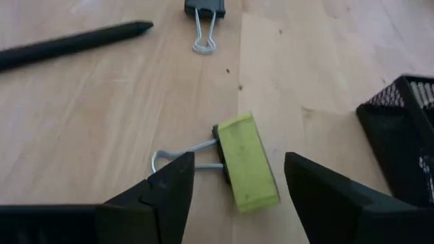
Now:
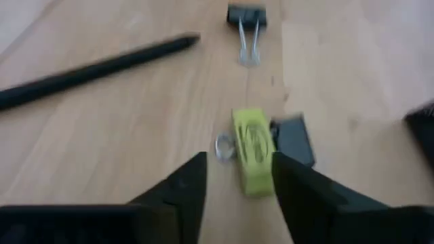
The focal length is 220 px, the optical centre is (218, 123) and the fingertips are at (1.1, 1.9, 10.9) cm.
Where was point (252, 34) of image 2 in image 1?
[209, 23]
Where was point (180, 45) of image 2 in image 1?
[129, 32]
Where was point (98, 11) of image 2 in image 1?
out of view
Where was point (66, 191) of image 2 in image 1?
out of view
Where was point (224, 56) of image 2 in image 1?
[178, 44]
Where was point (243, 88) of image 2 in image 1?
[195, 77]
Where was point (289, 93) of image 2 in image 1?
[245, 83]
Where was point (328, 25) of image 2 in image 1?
[290, 18]
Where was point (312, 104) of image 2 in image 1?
[267, 93]
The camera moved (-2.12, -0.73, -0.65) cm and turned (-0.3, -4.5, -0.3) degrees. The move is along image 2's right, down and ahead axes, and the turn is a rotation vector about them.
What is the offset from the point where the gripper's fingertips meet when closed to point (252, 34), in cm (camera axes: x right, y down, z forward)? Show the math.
In image 1: (209, 23)
Lens distortion: small
Corrected for the turn = (209, 23) rotated by (0.3, 4.5, 0.3) degrees = (227, 22)
Parallax in x = 227 − 252 = -25 px
Pixels from centre = 227 − 218 = 9 px
Depth = (focal length × move right − pixels from centre × move ahead) ÷ parallax = (220 × (-2.12) − 9 × (-0.65)) ÷ (-25) = (-466.4 − (-5.85)) ÷ (-25) = -460.55 ÷ (-25) = 18.4 cm
Right of the camera = (x − centre x) × depth ÷ focal length = (252 − 218) × 18.4 ÷ 220 = 2.8 cm
Down from the camera = (y − centre y) × depth ÷ focal length = (34 − 123) × 18.4 ÷ 220 = -7.4 cm
Offset = (right, down, depth) − fingertips = (2.8, -7.4, 18.4) − (1.1, 1.9, 10.9) = (1.7, -9.3, 7.5) cm
Between the fingers? no
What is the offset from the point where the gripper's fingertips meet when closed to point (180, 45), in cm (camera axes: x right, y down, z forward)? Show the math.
In image 1: (129, 32)
Lens distortion: small
Corrected for the turn = (129, 32) rotated by (0.3, 4.5, 0.3) degrees = (149, 33)
Parallax in x = 149 − 180 = -31 px
Pixels from centre = 149 − 218 = -69 px
Depth = (focal length × move right − pixels from centre × move ahead) ÷ parallax = (220 × (-2.12) − (-69) × (-0.65)) ÷ (-31) = (-466.4 − 44.85) ÷ (-31) = -511.25 ÷ (-31) = 16.5 cm
Right of the camera = (x − centre x) × depth ÷ focal length = (180 − 218) × 16.5 ÷ 220 = -2.9 cm
Down from the camera = (y − centre y) × depth ÷ focal length = (45 − 123) × 16.5 ÷ 220 = -5.8 cm
Offset = (right, down, depth) − fingertips = (-2.9, -5.8, 16.5) − (1.1, 1.9, 10.9) = (-4.0, -7.7, 5.6) cm
Between the fingers? no
